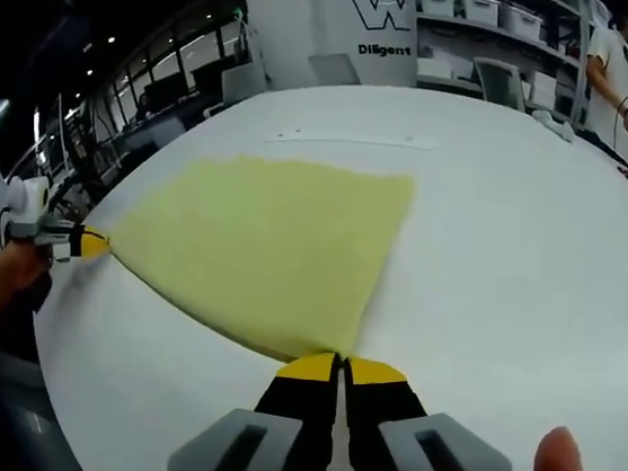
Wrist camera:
Between the spot at column 434, row 232 and the spot at column 325, row 382, the nearer to the camera turns out to be the spot at column 325, row 382.
Between the spot at column 390, row 372 and the spot at column 401, row 277, the nearer to the camera turns out to be the spot at column 390, row 372.
Between the spot at column 191, row 345 and the spot at column 381, row 221, the nearer to the camera turns out to be the spot at column 191, row 345.
The z-distance from the camera to the spot at column 469, row 252 is 16 centimeters.
The straight-line distance between the spot at column 191, row 345 and the spot at column 469, row 252 is 23 centimeters.
